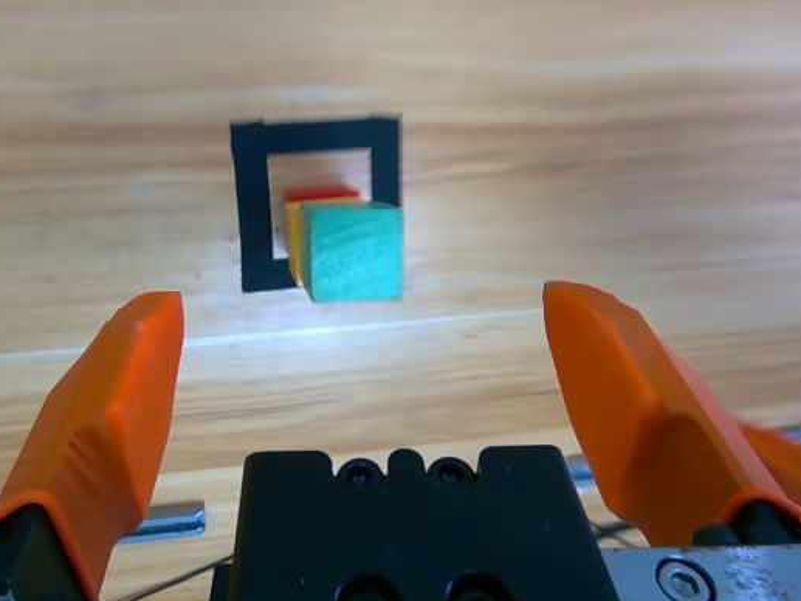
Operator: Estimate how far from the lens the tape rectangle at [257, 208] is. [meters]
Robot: approx. 0.371 meters
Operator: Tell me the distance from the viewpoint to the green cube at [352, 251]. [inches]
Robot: approx. 10.3 inches
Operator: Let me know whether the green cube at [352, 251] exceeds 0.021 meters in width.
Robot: yes
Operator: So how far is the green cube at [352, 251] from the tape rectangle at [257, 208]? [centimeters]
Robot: approx. 12.5 centimeters
